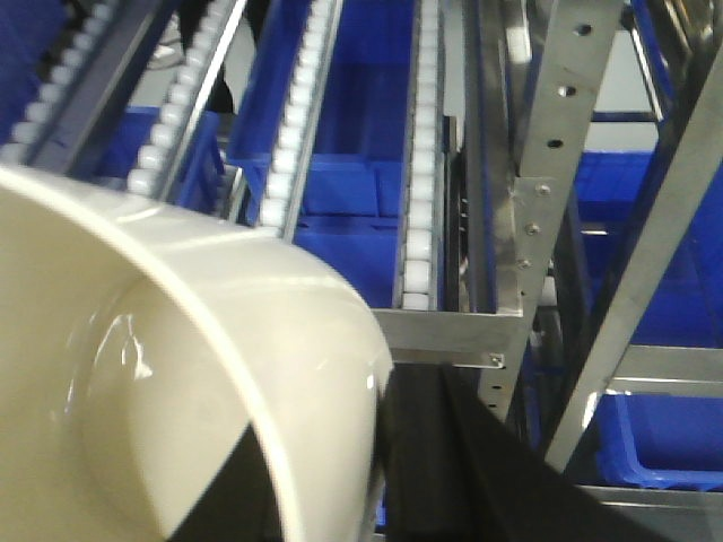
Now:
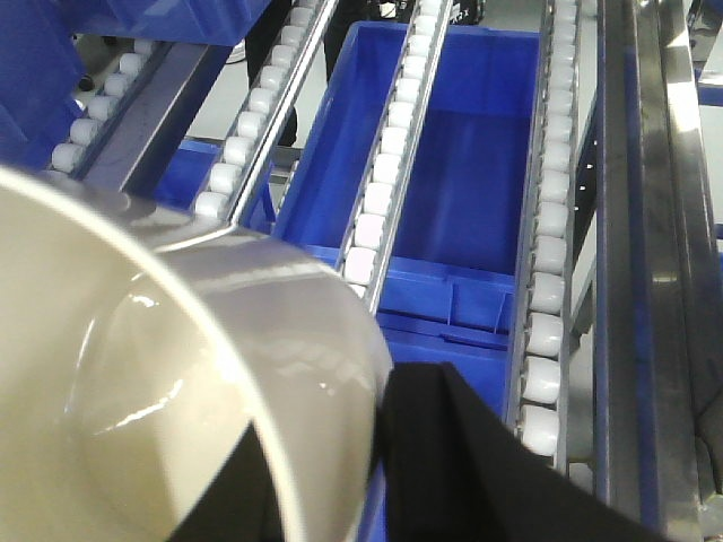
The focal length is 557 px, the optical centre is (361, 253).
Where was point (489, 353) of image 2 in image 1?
hidden
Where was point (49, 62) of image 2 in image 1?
[18, 36]
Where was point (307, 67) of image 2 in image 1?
[233, 34]
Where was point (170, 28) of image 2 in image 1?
out of view
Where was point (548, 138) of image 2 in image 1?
[421, 64]
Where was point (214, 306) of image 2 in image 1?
on the gripper
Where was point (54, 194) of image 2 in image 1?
on the gripper
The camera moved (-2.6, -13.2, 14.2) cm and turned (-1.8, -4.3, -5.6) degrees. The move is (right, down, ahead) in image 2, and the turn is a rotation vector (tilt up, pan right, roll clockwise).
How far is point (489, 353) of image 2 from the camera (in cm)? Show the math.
Match in image 1: hidden, so can't triangulate
Estimated depth ≈ 79.1 cm
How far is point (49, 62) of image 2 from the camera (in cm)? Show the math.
Match in image 1: (18, 36)
Lens distortion: small
Without the rotation = (18, 36) rotated by (1.8, 4.3, 5.6) degrees = (92, -5)
Disparity in y = -5 - 62 = -67 px
Pixels from centre = -5 - 253 = -258 px
Depth = (focal length × move down - pixels from centre × move ahead) / disparity = (557 × (-13.2) - (-258) × 14.2) / (-67) = (-7352.4 - (-3663.6)) / (-67) = -3688.8 / (-67) = 55.1 cm
